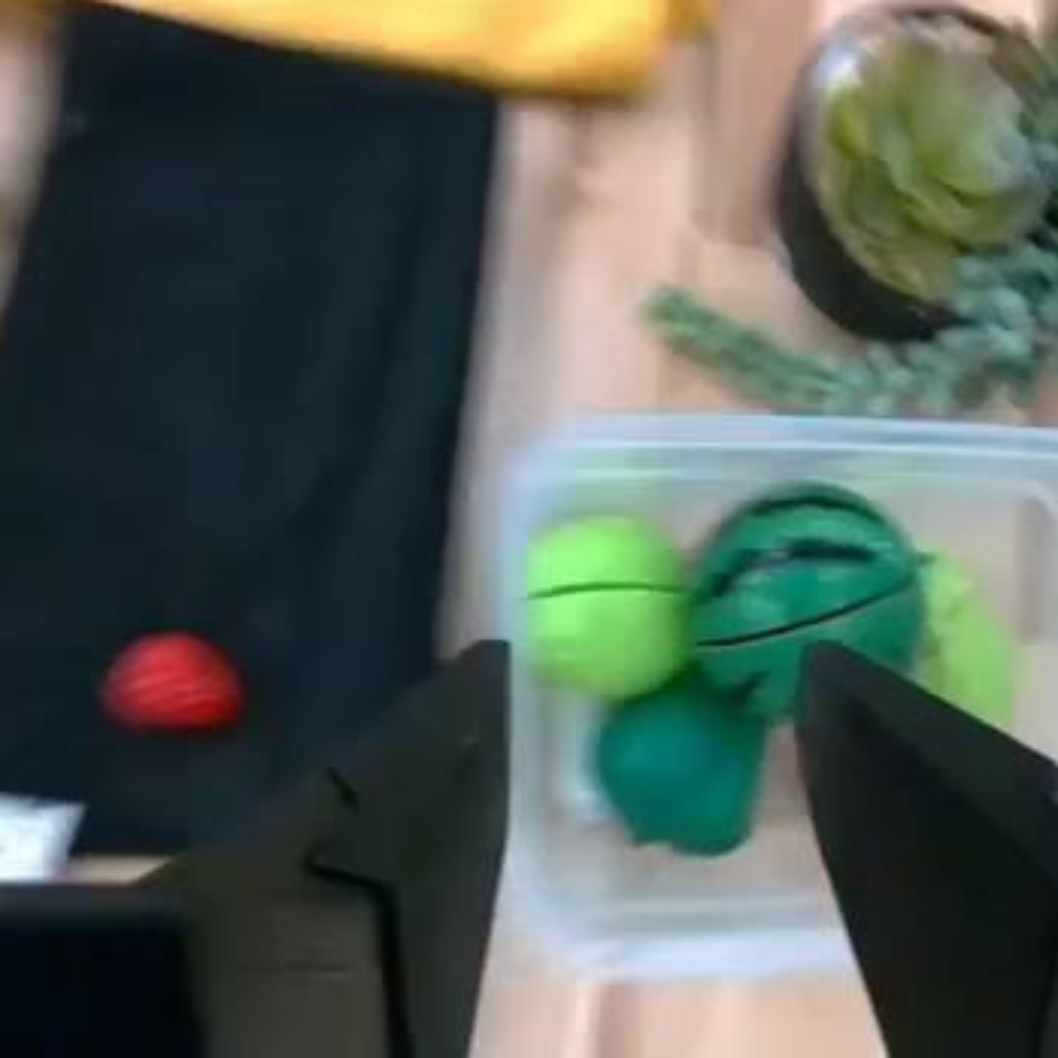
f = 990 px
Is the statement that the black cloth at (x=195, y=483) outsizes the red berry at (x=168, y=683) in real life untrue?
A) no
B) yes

A

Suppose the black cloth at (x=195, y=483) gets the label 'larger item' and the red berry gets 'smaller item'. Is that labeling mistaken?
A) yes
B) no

B

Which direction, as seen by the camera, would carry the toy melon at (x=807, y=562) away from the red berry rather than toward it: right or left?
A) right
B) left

A

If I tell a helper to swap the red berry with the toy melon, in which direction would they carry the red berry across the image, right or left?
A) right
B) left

A

